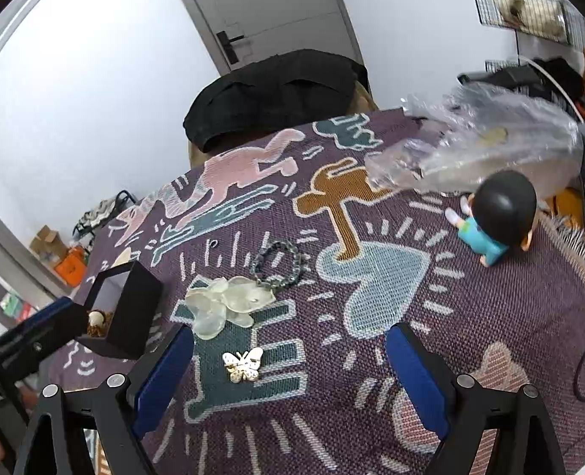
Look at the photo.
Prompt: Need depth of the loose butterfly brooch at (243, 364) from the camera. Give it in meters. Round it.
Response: Approximately 0.21 m.

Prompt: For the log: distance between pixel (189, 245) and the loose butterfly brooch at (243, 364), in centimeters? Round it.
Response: Somewhere around 22 cm.

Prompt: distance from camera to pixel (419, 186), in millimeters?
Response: The depth is 244 mm.

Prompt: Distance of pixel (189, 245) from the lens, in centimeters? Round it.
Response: Pixel (189, 245) sits about 38 cm away.

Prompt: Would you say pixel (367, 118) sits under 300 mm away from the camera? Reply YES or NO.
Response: NO

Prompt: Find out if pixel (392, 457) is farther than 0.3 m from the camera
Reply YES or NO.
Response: NO

